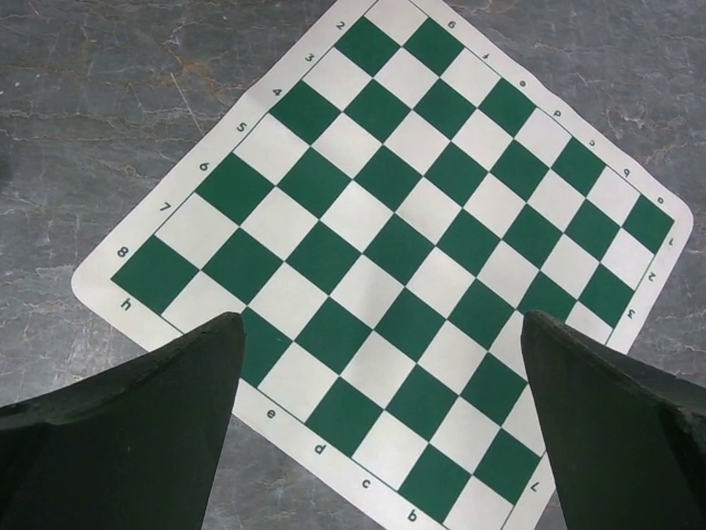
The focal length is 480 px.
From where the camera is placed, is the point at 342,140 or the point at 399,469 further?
the point at 342,140

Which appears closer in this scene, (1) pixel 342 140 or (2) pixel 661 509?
(2) pixel 661 509

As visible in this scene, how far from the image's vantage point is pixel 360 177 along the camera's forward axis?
337mm

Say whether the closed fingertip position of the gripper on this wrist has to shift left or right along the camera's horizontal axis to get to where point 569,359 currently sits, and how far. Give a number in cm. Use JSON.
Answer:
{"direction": "right", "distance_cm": 4.0}

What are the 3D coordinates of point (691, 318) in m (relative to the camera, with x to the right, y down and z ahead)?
(0.271, 0.043, 0.360)

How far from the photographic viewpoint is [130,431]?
0.284 ft

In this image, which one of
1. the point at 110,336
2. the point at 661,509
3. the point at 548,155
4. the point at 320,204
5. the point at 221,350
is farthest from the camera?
the point at 548,155

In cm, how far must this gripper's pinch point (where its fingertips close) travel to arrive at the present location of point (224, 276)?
18.6

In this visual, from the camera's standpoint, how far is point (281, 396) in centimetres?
30.3

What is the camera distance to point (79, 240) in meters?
0.303

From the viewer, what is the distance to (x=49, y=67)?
12.58 inches

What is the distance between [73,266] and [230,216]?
97mm

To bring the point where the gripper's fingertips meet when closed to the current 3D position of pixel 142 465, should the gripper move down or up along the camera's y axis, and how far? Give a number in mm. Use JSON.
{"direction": "down", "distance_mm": 20}

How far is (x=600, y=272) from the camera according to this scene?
1.154 feet

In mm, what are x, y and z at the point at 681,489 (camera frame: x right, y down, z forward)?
(48, 33, 66)

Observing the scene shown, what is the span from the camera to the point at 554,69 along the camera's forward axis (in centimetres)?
38.1

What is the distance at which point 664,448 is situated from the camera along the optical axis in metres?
0.070

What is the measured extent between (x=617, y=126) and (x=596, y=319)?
0.165m

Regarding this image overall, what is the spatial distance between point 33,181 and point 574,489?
334 millimetres

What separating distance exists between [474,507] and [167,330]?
0.748ft

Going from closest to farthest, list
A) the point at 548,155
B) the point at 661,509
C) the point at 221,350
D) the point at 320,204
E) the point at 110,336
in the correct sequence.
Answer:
the point at 661,509, the point at 221,350, the point at 110,336, the point at 320,204, the point at 548,155

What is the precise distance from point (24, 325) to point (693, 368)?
0.464 metres

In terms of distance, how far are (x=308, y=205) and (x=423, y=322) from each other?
112mm

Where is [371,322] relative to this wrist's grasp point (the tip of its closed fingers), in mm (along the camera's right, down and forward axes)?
(3, 21, 170)

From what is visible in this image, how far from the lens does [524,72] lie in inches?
14.76

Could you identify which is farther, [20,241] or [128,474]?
[20,241]

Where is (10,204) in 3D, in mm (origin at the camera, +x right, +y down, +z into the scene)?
(-206, -36, 301)
